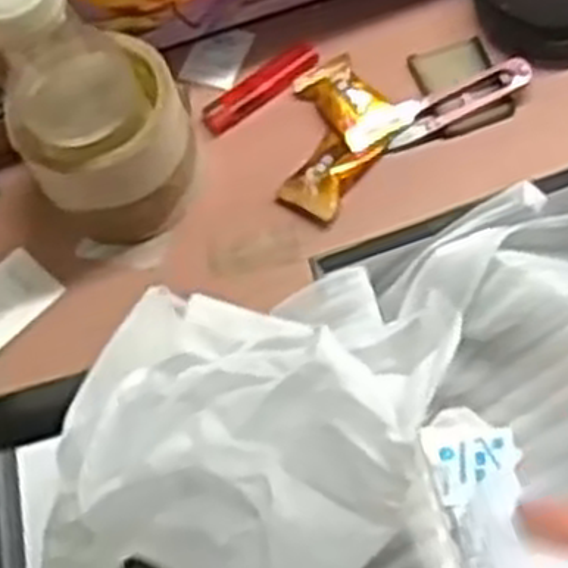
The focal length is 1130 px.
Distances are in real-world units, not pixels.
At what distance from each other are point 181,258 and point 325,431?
22.4 centimetres

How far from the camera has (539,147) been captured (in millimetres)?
631

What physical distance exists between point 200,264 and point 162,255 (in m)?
0.02

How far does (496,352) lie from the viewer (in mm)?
537

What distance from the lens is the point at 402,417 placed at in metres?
0.43

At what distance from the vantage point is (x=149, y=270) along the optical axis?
64.4 centimetres

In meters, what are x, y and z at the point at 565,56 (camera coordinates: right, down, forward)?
(0.167, -0.134, 0.651)

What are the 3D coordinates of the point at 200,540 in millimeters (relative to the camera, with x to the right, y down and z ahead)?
(-32, 101, 475)

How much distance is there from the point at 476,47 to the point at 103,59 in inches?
8.98

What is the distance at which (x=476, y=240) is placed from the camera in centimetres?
52.0

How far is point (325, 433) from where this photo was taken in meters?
0.45

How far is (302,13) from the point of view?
704mm

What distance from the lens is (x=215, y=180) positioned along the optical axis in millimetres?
659

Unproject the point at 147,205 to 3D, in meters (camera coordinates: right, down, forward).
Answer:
(-0.074, -0.043, 0.625)

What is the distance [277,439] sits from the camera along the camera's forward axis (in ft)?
1.51

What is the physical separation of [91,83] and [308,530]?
25.4 centimetres
